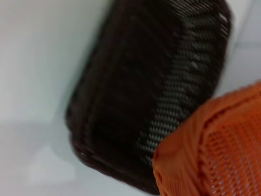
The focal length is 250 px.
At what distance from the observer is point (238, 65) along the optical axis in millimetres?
500

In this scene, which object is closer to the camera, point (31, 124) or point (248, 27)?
point (31, 124)

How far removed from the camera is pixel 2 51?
0.802 feet

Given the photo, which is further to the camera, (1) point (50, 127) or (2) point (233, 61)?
(2) point (233, 61)

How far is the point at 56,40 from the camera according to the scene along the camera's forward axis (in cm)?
27.4

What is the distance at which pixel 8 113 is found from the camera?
254 millimetres

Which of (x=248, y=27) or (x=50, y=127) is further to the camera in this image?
(x=248, y=27)

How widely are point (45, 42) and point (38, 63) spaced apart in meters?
0.024

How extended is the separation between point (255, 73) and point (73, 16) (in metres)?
0.367

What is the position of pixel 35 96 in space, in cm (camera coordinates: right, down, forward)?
(-10.6, -0.2, 27.0)

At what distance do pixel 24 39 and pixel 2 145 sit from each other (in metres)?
0.111

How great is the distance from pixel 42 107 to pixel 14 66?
0.169ft

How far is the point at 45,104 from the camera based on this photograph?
0.277 metres

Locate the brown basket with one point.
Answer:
(138, 90)

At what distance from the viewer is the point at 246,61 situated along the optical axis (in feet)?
1.617

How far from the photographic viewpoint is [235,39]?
19.80 inches

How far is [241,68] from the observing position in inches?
19.54

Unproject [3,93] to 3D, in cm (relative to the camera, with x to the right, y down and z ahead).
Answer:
(-13.1, -0.5, 25.2)
